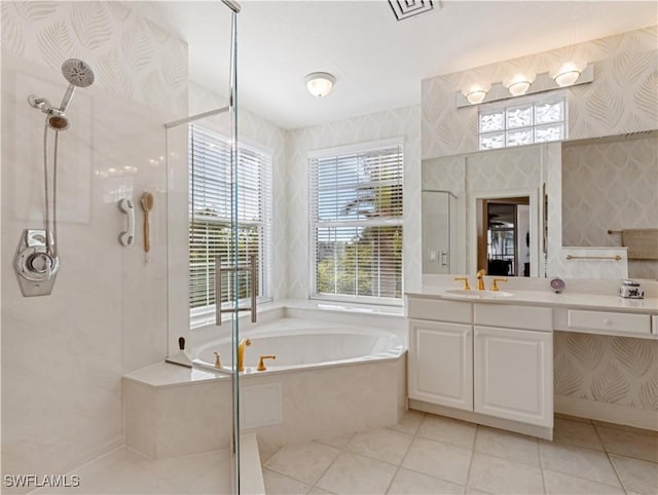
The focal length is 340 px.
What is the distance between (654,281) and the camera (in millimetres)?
2182

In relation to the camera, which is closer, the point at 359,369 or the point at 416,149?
the point at 359,369

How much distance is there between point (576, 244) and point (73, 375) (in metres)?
3.08

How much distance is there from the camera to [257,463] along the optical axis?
172cm

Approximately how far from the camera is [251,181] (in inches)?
138

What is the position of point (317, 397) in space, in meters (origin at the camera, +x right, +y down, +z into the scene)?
(-0.07, 0.94, 2.13)

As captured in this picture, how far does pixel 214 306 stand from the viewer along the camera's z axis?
1881 millimetres

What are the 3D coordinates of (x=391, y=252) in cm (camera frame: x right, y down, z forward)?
(62, 5, 341)

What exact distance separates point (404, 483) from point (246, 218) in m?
2.57

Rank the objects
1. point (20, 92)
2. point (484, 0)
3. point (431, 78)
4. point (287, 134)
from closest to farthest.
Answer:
point (20, 92), point (484, 0), point (431, 78), point (287, 134)

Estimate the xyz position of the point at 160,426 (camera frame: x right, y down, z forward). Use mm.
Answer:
(-854, 911, 1741)

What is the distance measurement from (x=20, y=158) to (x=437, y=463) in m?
2.48

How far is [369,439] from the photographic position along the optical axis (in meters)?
2.13

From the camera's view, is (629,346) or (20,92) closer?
(20,92)

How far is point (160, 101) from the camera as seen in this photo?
6.91 ft

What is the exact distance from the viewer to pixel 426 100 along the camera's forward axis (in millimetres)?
2816

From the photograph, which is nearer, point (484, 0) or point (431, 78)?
point (484, 0)

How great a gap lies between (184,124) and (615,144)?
283cm

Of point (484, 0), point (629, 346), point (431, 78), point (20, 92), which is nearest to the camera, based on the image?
point (20, 92)

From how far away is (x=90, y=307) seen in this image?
1.71 metres

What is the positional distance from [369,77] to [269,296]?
7.58ft

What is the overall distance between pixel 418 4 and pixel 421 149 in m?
1.16

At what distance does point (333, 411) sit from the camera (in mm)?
2158
